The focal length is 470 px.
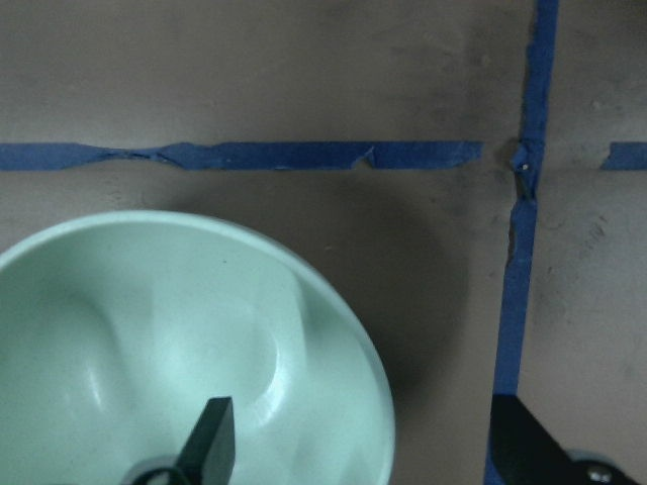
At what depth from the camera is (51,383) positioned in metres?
0.166

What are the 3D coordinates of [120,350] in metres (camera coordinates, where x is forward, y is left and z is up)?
(0.181, 0.081, -0.043)

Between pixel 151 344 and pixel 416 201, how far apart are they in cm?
11.5

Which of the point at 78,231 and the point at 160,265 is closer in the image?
the point at 78,231

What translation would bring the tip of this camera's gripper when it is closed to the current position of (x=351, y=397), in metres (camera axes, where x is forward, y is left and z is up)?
(-0.004, 0.004, 0.007)

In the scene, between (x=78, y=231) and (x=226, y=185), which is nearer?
(x=78, y=231)

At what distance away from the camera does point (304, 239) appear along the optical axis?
0.177m

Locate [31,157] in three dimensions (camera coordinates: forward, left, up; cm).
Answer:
(17.0, 10.9, 3.0)

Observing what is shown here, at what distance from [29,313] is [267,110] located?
104 mm

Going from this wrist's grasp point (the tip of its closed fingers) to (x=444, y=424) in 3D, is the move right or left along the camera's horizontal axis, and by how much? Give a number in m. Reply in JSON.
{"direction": "right", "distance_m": 0.037}

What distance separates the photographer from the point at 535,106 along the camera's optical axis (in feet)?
0.540

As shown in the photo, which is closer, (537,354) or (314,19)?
(314,19)

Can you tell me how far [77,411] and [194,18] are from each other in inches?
5.83

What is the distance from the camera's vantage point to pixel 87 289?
16.4cm

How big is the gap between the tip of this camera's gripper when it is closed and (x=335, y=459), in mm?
19

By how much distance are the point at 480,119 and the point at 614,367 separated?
11.5cm

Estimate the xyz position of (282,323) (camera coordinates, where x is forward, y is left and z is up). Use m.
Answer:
(0.175, 0.018, -0.032)

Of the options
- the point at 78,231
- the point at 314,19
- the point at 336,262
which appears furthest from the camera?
the point at 336,262

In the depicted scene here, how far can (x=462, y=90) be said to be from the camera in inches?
6.43

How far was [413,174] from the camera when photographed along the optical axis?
17.0 centimetres

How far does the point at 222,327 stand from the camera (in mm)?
179

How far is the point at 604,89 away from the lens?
0.163 metres

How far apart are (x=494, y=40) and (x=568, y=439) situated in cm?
16.3

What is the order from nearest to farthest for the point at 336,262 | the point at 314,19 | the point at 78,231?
the point at 78,231, the point at 314,19, the point at 336,262

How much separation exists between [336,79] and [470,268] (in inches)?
3.39

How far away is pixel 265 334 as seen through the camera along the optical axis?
0.586ft

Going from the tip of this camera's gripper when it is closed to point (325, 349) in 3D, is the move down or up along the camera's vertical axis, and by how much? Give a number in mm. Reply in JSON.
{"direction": "up", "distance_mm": 21}
